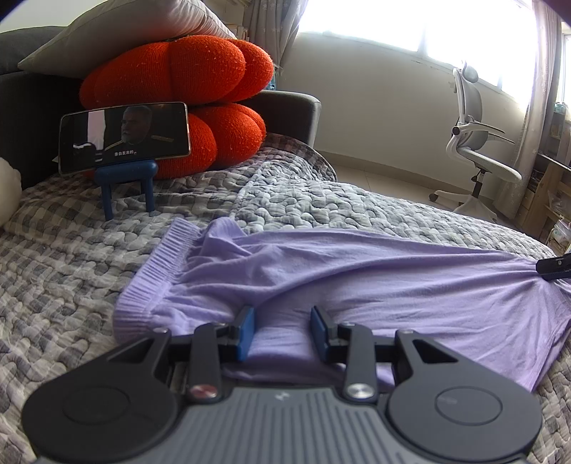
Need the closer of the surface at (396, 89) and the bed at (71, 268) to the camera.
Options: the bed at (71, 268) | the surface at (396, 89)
the bed at (71, 268)
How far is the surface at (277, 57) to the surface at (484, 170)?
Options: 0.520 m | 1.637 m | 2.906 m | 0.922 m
1.637 m
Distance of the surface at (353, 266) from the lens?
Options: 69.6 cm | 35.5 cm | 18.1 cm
18.1 cm
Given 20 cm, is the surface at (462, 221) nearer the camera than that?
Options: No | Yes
No
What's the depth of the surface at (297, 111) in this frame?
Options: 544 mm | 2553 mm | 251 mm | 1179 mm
544 mm
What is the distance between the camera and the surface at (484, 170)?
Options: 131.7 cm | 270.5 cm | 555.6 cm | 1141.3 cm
131.7 cm
